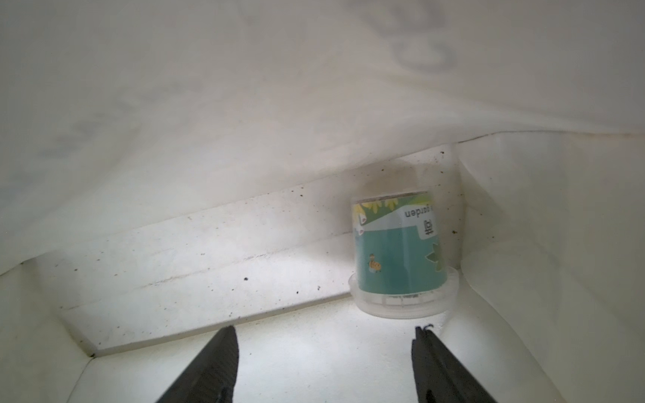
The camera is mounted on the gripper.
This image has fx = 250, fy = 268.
[request] What's the distance from my viewpoint to pixel (x=182, y=386)?
[reply] 6.7 cm
[request] distance from camera to pixel (x=343, y=225)?
[reply] 20.6 cm
[request] How far is pixel (x=273, y=276) from me, looking through this camera?
[reply] 20.3 cm
[request] Pixel (x=360, y=289) from pixel (x=182, y=386), distance?
[reply] 12.0 cm
[request] Depth to pixel (x=157, y=393), please.
[reply] 18.9 cm
[request] Does the camera see pixel (x=360, y=289) from a shorter distance than pixel (x=426, y=397)?
[reply] nope
